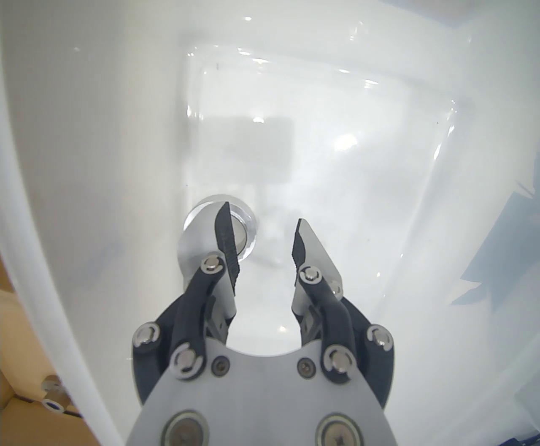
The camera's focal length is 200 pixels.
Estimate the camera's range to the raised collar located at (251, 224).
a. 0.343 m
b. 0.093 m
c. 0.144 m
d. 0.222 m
c
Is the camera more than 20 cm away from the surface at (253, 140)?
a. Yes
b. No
b
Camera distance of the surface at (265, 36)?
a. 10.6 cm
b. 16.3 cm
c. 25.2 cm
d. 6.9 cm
a
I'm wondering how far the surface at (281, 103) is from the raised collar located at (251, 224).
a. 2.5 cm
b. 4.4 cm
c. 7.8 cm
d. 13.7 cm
c
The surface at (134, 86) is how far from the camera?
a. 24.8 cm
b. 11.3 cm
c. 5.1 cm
b
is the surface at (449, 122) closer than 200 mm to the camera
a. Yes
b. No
a
